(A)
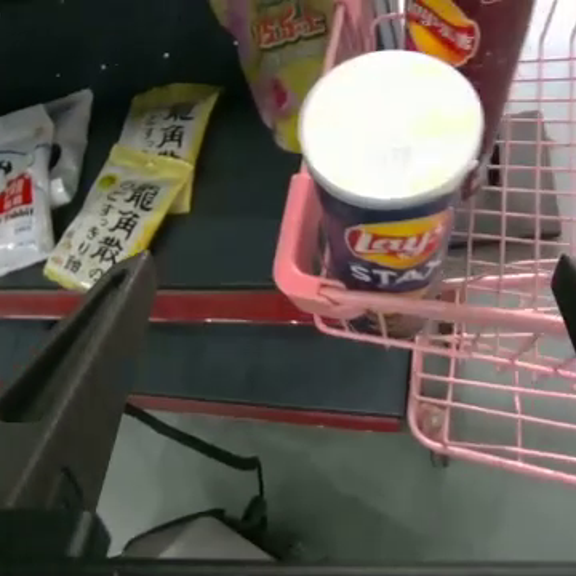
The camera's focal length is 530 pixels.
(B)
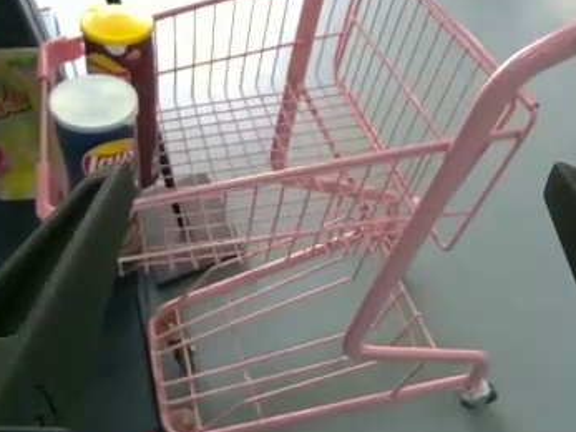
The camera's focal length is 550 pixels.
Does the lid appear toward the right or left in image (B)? left
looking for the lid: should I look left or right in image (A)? right
